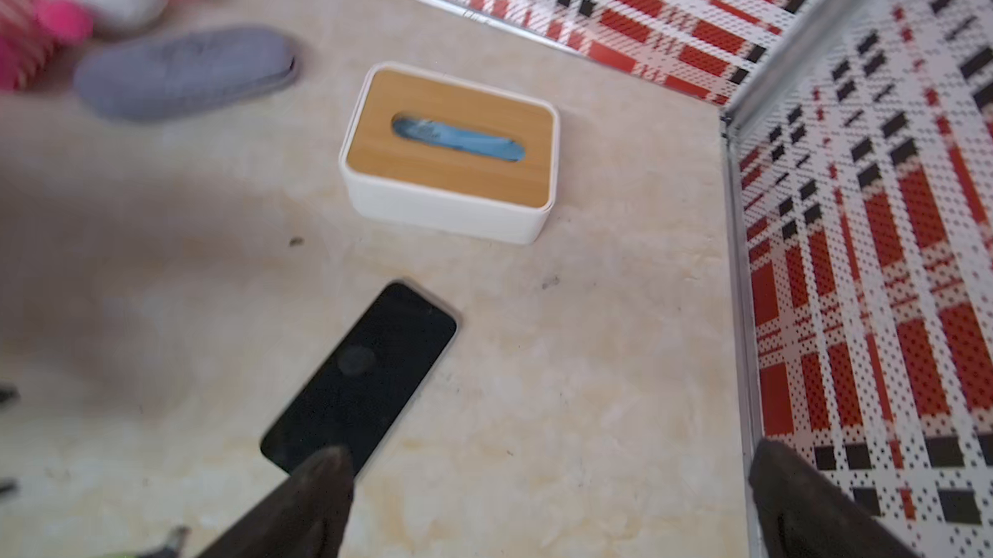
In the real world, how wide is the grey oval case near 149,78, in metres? 0.065 m.
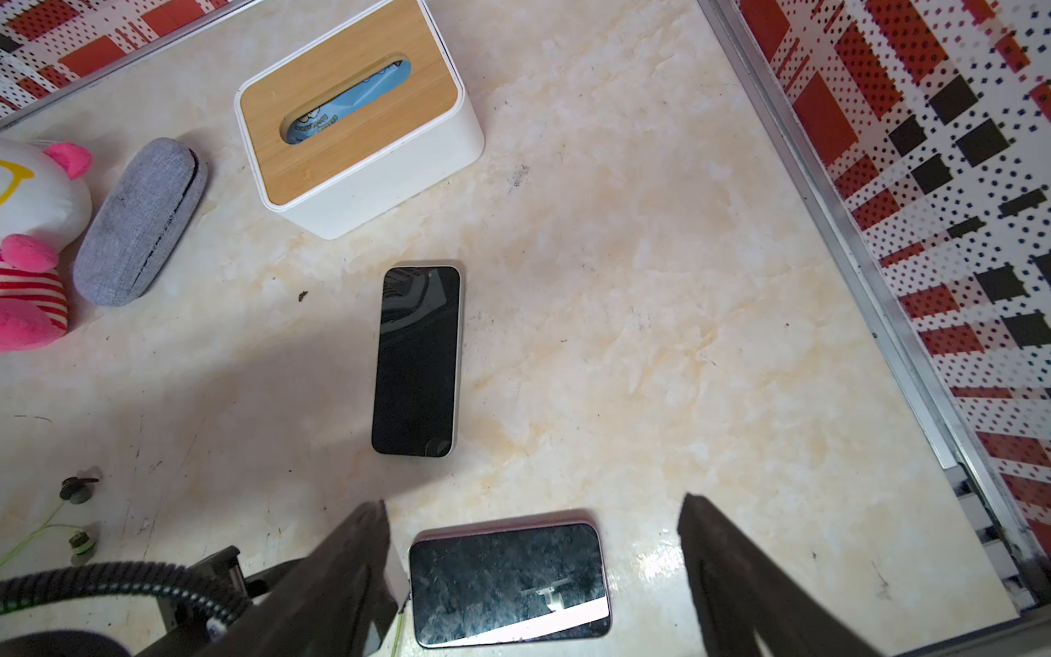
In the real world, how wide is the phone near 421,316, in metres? 0.073 m.
